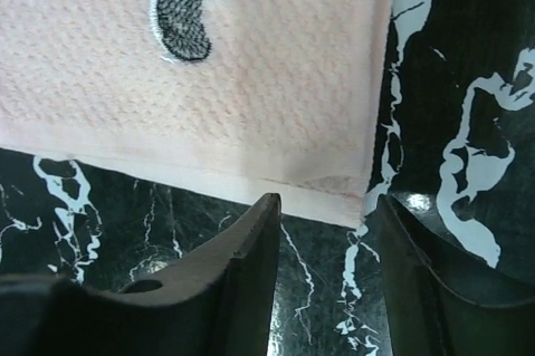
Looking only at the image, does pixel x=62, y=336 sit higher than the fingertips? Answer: no
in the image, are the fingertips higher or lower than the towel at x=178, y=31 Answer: lower
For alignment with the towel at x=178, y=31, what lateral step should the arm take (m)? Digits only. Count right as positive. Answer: -0.050
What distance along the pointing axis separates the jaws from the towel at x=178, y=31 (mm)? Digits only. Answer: 43
